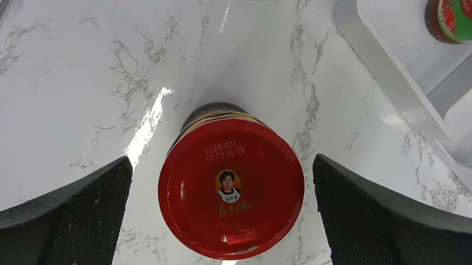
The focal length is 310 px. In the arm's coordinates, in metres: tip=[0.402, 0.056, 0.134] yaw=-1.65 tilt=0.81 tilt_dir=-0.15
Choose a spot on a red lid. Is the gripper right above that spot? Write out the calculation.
Red lid: at (230, 185)
Where the gripper would land: (220, 162)
Offset right in the image: about 0.004 m
Offset up in the image: about -0.008 m
Image right, in the arm's axes = (cos(yaw), sin(yaw)) = (cos(-1.65), sin(-1.65)) = (-0.079, -0.997)
Image up, in the arm's axes = (-sin(yaw), cos(yaw)) = (0.997, -0.079)
Move = offset right * image right + offset up * image up = 0.004 * (-0.079, -0.997) + (-0.008) * (0.997, -0.079) = (-0.008, -0.003) m
Goal = tip + move = (0.402, 0.056) + (-0.008, -0.003) = (0.394, 0.053) m
Distance to move = sqrt((-0.008)^2 + (-0.003)^2) = 0.009 m
Lined up (within 0.02 m)? 0.009 < 0.02, so yes
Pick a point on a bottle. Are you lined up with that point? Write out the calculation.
Bottle: at (448, 14)
Where the gripper would land: (220, 162)
Offset right in the image: about 0.185 m
Offset up in the image: about 0.096 m
Image right, in the arm's axes = (cos(yaw), sin(yaw)) = (cos(-1.65), sin(-1.65)) = (-0.079, -0.997)
Image up, in the arm's axes = (-sin(yaw), cos(yaw)) = (0.997, -0.079)
Move = offset right * image right + offset up * image up = 0.185 * (-0.079, -0.997) + 0.096 * (0.997, -0.079) = (0.081, -0.192) m
Goal = tip + move = (0.402, 0.056) + (0.081, -0.192) = (0.483, -0.136) m
Distance to move = sqrt(0.081^2 + (-0.192)^2) = 0.208 m
Lined up (within 0.02 m)? 0.208 >= 0.02, so no
